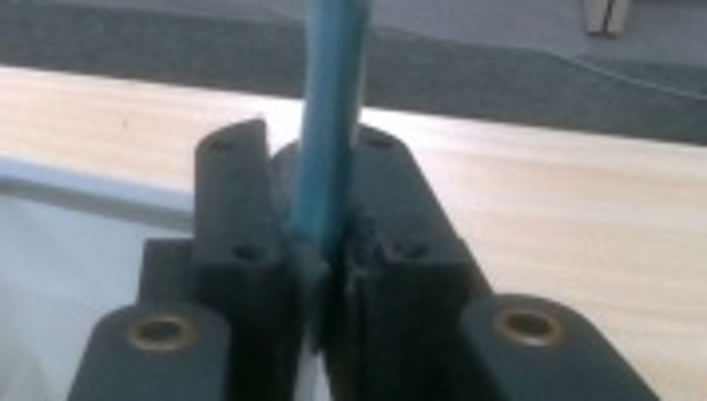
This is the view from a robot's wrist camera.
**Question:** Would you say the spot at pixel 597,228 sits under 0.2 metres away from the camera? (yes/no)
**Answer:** No

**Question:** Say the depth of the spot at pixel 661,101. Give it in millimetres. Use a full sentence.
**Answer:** The spot at pixel 661,101 lies at roughly 1525 millimetres from the camera.

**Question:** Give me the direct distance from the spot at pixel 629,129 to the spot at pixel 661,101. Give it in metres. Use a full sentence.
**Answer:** distance from the spot at pixel 629,129 to the spot at pixel 661,101 is roughly 0.100 metres

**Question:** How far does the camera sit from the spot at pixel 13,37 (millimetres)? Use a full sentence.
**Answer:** In this image, the depth of the spot at pixel 13,37 is roughly 1566 millimetres.

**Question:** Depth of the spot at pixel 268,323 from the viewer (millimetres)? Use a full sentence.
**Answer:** Along the camera's viewing axis, the spot at pixel 268,323 is 79 millimetres out.

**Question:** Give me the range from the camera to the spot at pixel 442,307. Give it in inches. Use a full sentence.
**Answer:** The spot at pixel 442,307 appears at a camera distance of 3.1 inches.

